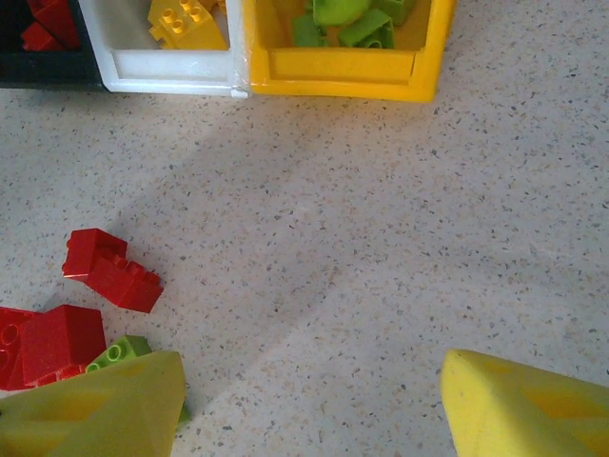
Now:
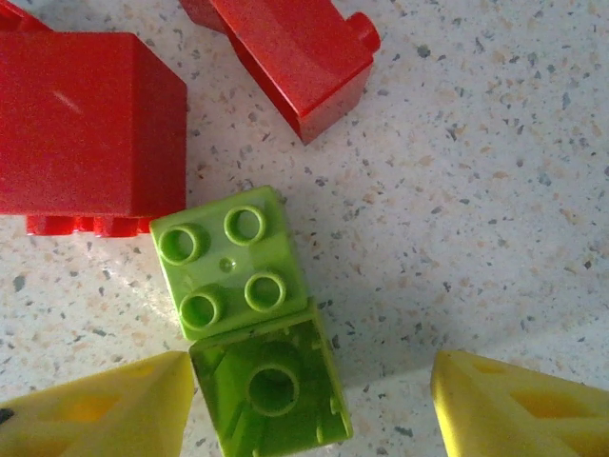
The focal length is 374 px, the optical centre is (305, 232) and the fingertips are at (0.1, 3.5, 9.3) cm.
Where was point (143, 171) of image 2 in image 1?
[75, 348]
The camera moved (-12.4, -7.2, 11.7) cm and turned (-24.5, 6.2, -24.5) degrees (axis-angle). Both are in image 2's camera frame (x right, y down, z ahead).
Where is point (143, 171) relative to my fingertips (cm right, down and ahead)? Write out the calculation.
Match in image 1: (75, 348)
Lens distortion: too large to triangulate
Depth ≈ 8.1 cm
Right of the camera = (x − centre x) × depth / focal length = (143 − 305) × 8.1 / 374 = -3.5 cm
Down from the camera = (y − centre y) × depth / focal length = (171 − 232) × 8.1 / 374 = -1.3 cm
Offset = (right, down, depth) − fingertips = (-3.5, -1.3, 8.1) − (0.1, 3.5, 9.3) = (-3.6, -4.8, -1.2) cm
Between the fingers? no
